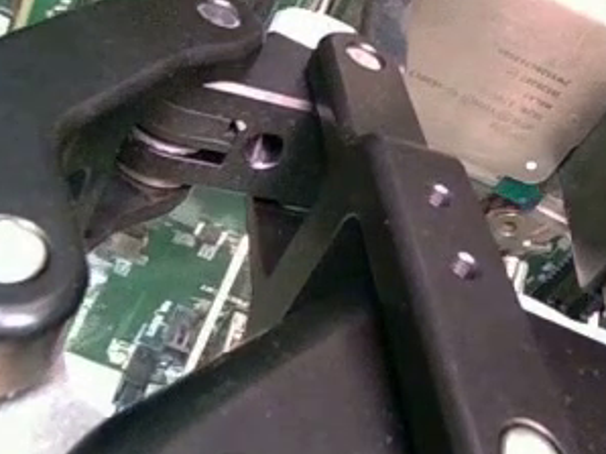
Let me know the depth of the cpu at 525,51. Roughly is fine.
=> 14 centimetres
Does the point at 202,288 fall at a range of less than 30 centimetres from the camera? Answer yes or no.
=> Yes
How far back from the lens is the point at 13,145? Roughly is fine.
=> 7 centimetres
Which is nearer to us in this shot, the point at 440,141 or the point at 413,302?
=> The point at 413,302
Work out whether the point at 501,178 or the point at 47,379 is the more distant one.
=> The point at 501,178
What's the camera's distance to the point at 478,381? Roughly is fine.
=> 7 centimetres
